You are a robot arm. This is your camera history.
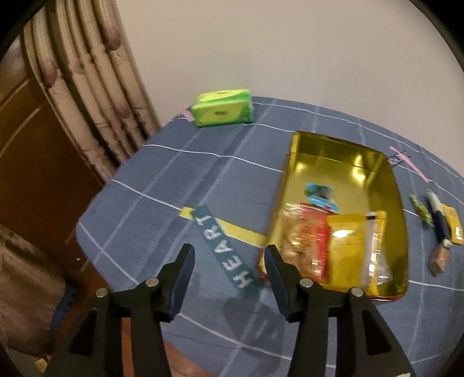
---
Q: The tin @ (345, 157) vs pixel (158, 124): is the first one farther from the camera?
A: No
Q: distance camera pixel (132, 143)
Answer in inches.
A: 29.4
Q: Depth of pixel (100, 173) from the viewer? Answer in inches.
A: 24.9
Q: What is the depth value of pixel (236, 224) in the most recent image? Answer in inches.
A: 9.1
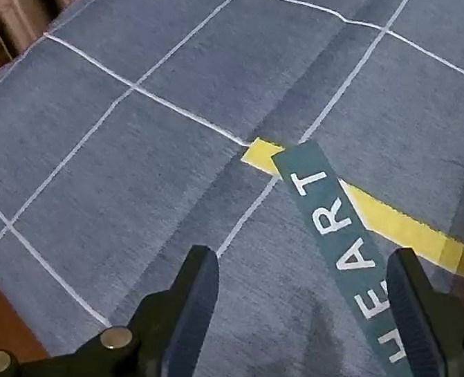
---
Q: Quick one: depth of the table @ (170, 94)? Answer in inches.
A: 10.7
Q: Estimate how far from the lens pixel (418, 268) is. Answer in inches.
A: 3.8
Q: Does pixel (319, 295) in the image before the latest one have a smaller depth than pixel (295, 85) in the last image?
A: Yes
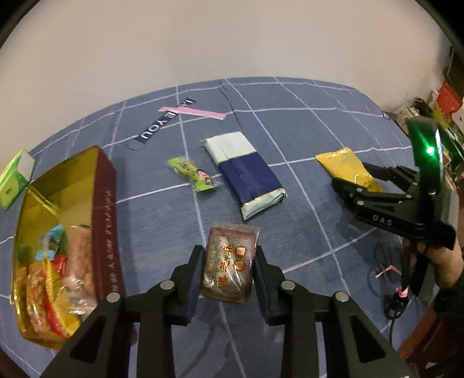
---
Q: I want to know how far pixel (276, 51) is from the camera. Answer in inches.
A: 13.8
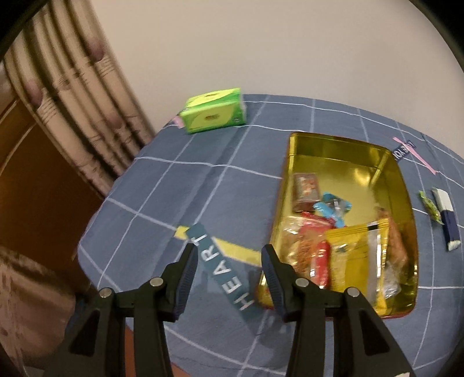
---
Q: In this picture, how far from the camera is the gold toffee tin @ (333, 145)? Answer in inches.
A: 9.1
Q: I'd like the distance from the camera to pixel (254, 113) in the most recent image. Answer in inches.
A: 15.0
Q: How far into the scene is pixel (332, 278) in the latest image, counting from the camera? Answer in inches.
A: 5.7
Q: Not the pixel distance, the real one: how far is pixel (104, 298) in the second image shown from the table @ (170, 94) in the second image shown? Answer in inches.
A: 5.3
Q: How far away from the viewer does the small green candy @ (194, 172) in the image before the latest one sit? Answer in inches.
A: 7.7
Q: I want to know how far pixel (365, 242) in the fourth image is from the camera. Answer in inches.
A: 5.3
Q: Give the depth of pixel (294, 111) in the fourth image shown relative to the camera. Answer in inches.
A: 14.1
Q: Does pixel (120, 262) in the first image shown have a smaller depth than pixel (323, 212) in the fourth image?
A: No
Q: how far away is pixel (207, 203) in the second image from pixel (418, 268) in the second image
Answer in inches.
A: 5.7
